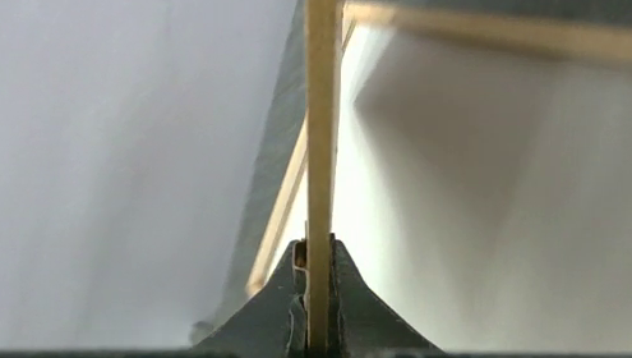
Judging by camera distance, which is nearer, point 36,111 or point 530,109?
point 530,109

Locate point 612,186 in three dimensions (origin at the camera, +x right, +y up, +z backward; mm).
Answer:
(155, -4, -285)

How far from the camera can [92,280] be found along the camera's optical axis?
0.768 m

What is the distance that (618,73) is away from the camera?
0.973 ft

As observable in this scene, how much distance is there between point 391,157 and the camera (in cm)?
47.6

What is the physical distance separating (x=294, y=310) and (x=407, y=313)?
33.0 centimetres

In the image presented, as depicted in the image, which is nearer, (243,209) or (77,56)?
(77,56)

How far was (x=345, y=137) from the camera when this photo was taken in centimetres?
55.7

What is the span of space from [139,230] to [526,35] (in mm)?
600

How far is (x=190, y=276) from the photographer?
2.696 ft

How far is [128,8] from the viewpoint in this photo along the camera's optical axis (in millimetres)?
742

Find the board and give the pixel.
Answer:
[323, 72]

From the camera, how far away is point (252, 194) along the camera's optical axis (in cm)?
75.7

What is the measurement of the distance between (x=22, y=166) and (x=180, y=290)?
275 mm

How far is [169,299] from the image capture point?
2.668 feet

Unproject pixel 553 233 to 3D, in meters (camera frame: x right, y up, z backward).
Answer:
(0.135, -0.031, -0.310)

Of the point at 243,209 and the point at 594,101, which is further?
the point at 243,209

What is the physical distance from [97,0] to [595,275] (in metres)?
0.680
